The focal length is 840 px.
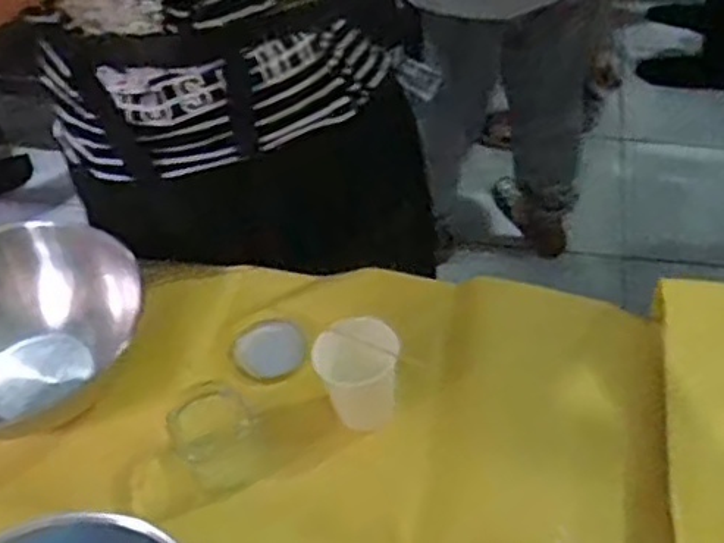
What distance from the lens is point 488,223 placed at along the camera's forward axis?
1787 mm

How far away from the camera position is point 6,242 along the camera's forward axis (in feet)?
2.56

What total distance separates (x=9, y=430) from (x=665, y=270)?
1.19m

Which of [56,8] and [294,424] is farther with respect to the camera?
[294,424]

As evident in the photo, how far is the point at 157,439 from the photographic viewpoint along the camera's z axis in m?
0.74

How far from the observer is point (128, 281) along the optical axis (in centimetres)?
79.6

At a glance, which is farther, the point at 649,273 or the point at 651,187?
the point at 651,187

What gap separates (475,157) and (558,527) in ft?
3.67

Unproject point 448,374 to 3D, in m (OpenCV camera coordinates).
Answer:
(0.081, 0.097, 0.785)

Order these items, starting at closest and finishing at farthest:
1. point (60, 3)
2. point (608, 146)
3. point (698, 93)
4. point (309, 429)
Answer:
point (60, 3) < point (309, 429) < point (608, 146) < point (698, 93)

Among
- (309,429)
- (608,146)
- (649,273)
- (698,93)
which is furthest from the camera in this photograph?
(698,93)

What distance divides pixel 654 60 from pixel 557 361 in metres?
1.54

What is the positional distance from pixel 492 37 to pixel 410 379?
76.3 cm

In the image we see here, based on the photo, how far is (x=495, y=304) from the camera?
832 millimetres

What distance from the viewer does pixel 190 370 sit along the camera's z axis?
76.4cm

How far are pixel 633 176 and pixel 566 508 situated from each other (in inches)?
48.32

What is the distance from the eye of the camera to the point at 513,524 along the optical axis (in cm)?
70.9

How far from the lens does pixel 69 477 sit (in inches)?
28.93

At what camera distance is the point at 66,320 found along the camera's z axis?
2.687ft

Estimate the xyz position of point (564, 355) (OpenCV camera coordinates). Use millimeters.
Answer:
(190, 79, 782)

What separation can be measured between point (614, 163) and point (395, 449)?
1.20m

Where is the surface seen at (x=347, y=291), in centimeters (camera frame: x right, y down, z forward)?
(-1.4, 2.0, 84.1)

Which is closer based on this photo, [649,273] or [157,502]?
[157,502]
